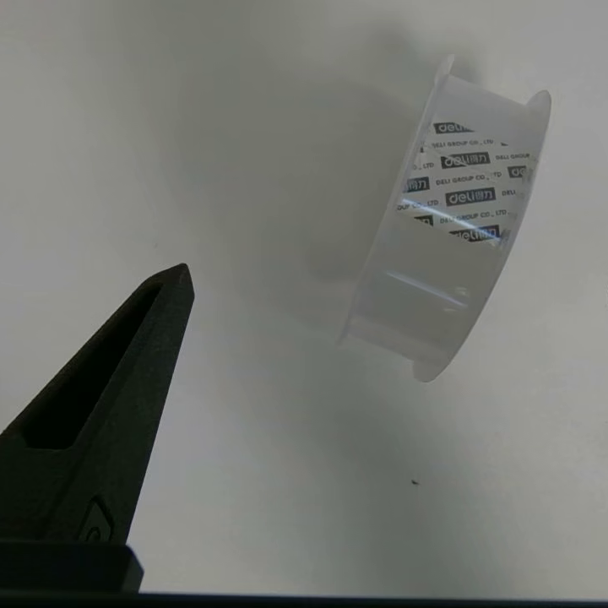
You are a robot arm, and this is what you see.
What does the white tape roll at (x=449, y=223) measure lengthwise in cm?
Answer: I'd put the white tape roll at (x=449, y=223) at 8.4 centimeters.
how wide would u say the white tape roll at (x=449, y=223) is
I need it in cm.
Answer: Around 3.5 centimeters, I'd say.
